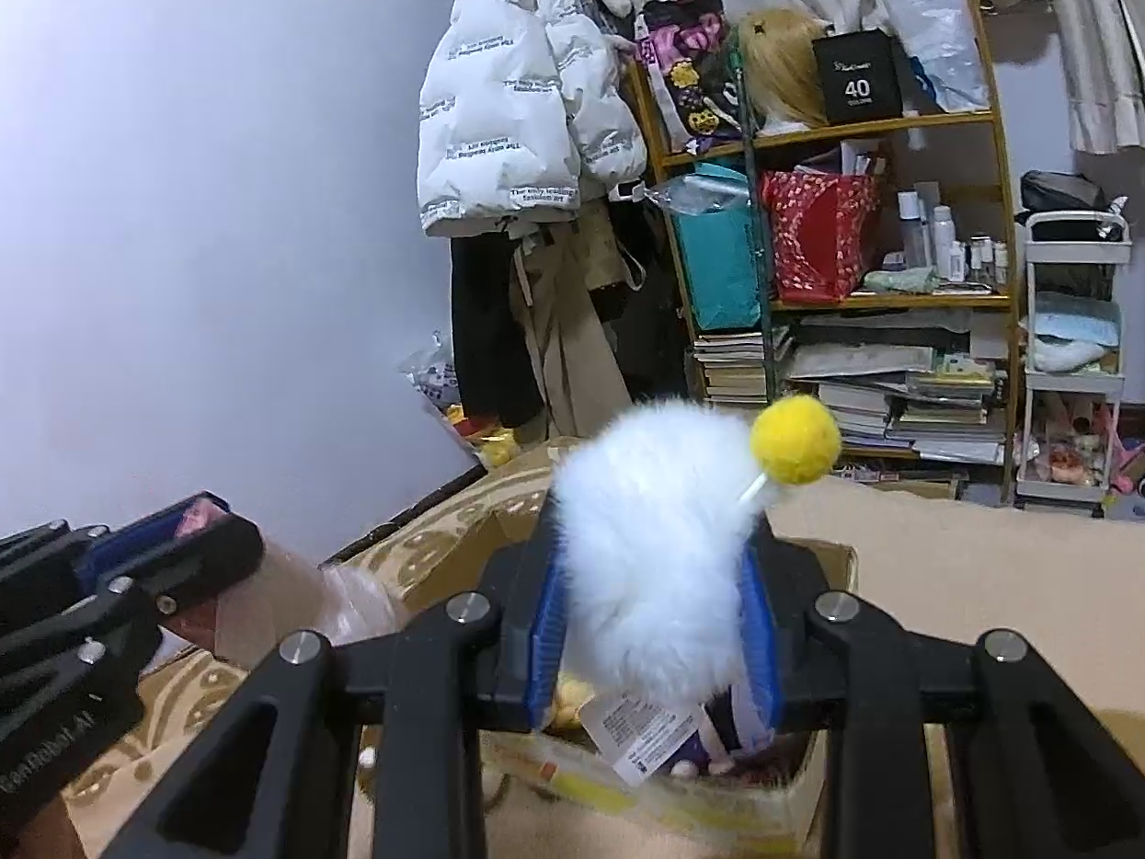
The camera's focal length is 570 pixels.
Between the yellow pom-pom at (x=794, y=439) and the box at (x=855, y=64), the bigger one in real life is the box.
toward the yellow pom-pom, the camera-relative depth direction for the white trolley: closer
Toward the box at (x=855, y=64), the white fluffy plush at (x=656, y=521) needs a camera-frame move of 0.36 m right, 0.54 m up and 0.77 m forward.
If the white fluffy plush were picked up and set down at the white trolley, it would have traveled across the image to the right.
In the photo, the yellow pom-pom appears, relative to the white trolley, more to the left.
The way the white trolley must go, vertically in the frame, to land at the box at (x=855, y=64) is up.
